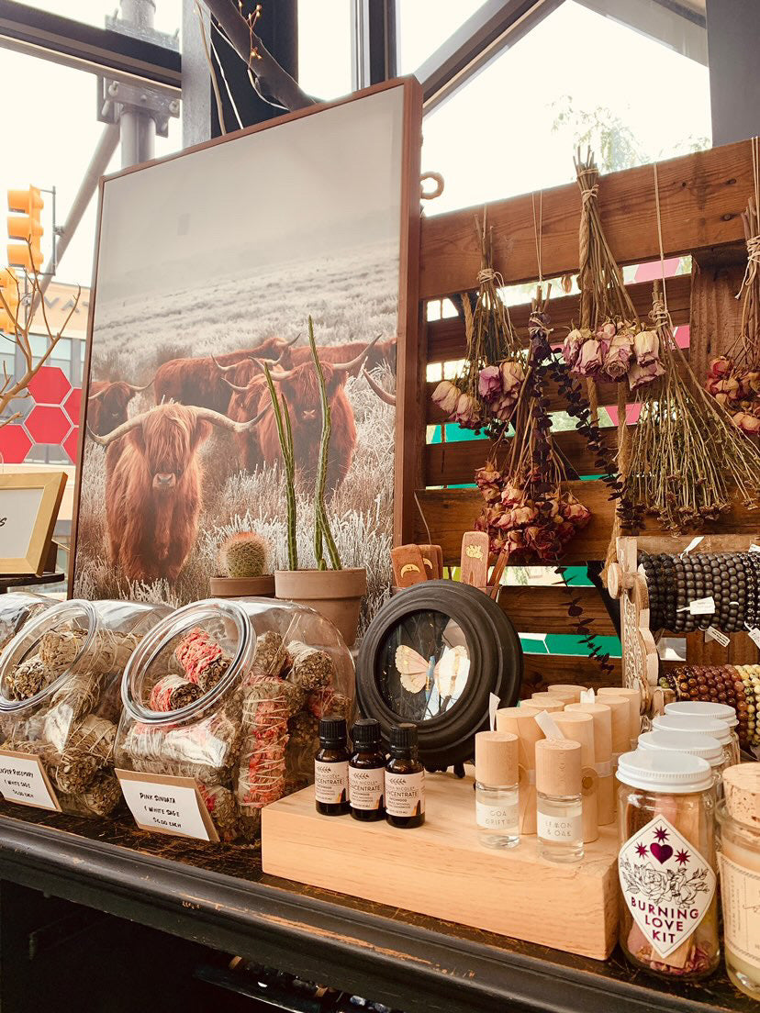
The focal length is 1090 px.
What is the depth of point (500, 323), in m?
1.196
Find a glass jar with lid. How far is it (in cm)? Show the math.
Location: (235, 702)
Edge pixels: (144, 773), (329, 621)
Apparent size = √((329 − 144)² + (773 − 621)²) = 239 px
Actual size ≈ 20.2 cm
Depth = focal length × actual size / apparent size = 1090 × 20.2 / 239 = 92.1 cm
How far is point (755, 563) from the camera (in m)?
0.938
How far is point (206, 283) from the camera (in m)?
1.422
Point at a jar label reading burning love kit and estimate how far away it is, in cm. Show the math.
Location: (665, 884)
Edge pixels: (654, 817), (677, 948)
Apparent size = √((677 − 654)² + (948 − 817)²) = 133 px
Actual size ≈ 8.3 cm
Depth = focal length × actual size / apparent size = 1090 × 8.3 / 133 = 68.0 cm
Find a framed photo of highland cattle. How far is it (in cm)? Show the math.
Location: (236, 318)
Edge pixels: (163, 597), (362, 91)
Apparent size = √((362 − 163)² + (597 − 91)²) = 544 px
Actual size ≈ 68.4 cm
Depth = focal length × actual size / apparent size = 1090 × 68.4 / 544 = 137.1 cm
